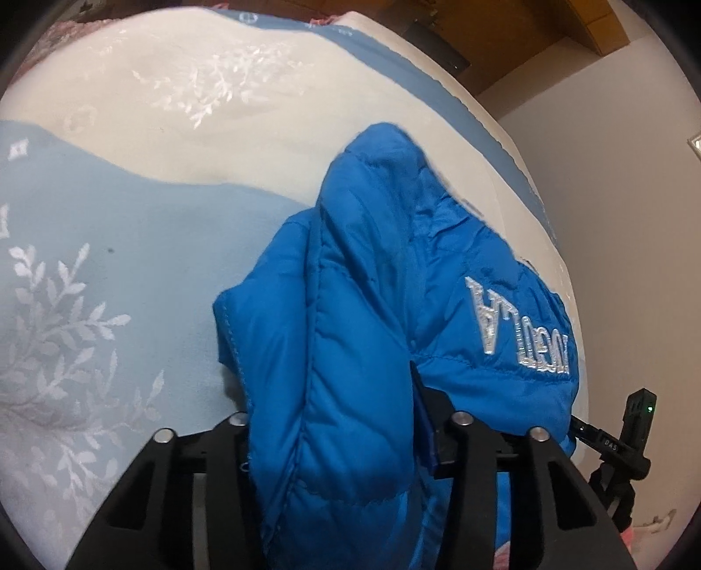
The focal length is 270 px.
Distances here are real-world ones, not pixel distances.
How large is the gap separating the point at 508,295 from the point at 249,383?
0.202 metres

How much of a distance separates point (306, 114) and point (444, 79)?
0.836m

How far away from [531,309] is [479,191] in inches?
8.14

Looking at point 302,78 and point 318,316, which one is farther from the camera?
point 302,78

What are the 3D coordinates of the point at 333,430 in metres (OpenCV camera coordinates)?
(-0.005, 0.038, 0.070)

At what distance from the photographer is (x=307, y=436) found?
7.0 cm

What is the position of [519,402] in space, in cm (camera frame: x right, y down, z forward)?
(11.5, 7.1, 14.7)

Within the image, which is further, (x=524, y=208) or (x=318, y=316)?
(x=524, y=208)

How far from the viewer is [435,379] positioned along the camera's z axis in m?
0.131

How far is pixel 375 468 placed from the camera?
0.223 feet

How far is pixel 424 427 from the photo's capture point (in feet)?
0.255

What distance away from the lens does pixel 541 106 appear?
1.265 metres

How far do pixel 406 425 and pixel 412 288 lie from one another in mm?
73

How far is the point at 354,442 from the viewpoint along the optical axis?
0.070m

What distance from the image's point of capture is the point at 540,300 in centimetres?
22.7

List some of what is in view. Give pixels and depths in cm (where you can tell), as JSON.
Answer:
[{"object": "white wall", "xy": [614, 197]}, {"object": "bright blue puffer jacket", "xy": [373, 262], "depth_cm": 9.8}, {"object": "bedspread", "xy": [131, 219], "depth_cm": 9.8}]

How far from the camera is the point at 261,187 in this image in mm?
145

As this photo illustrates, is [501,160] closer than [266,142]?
No
